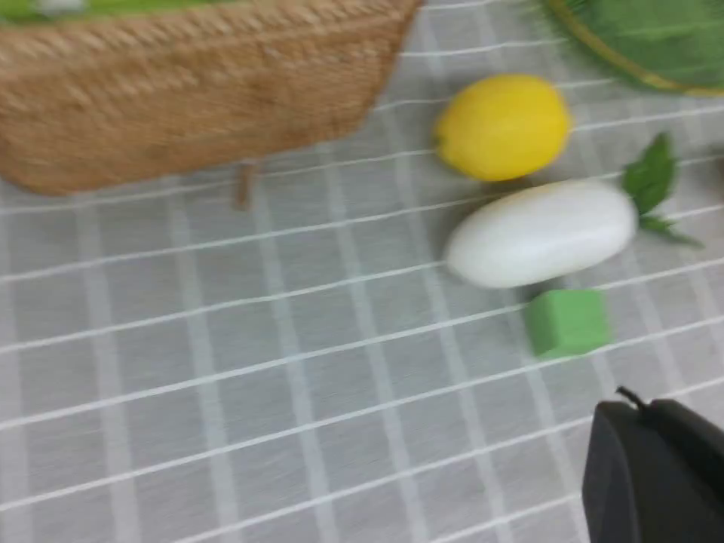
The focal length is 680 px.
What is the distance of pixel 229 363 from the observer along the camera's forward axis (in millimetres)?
390

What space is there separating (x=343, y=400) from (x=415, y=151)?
17.7 centimetres

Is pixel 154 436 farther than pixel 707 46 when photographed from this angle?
No

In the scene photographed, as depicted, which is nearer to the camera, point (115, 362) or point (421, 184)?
point (115, 362)

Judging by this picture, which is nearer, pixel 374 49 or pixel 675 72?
pixel 374 49

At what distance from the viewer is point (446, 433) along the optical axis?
401mm

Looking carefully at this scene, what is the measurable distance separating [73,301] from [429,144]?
24.6 centimetres

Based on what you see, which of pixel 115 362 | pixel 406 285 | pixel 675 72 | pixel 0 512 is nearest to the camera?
pixel 0 512

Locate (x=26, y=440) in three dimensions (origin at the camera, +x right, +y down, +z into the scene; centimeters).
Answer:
(-17.3, 8.7, 35.4)

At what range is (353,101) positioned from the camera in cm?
41.5

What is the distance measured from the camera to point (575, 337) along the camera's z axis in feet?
1.314

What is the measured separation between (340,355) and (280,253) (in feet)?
0.240

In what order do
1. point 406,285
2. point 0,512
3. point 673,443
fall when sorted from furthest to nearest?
1. point 406,285
2. point 0,512
3. point 673,443

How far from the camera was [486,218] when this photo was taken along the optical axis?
0.411 meters

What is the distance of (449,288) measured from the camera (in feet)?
1.425

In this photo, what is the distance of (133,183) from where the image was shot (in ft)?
1.365

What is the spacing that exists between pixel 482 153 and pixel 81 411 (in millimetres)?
275

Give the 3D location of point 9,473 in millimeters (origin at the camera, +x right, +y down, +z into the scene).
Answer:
(-178, 102, 347)

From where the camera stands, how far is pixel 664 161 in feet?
1.511

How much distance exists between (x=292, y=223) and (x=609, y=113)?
25.6 cm

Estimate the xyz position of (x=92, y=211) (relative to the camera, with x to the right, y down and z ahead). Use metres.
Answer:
(-0.159, -0.035, 0.405)

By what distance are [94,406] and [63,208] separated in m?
0.118

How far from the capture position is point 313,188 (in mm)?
438
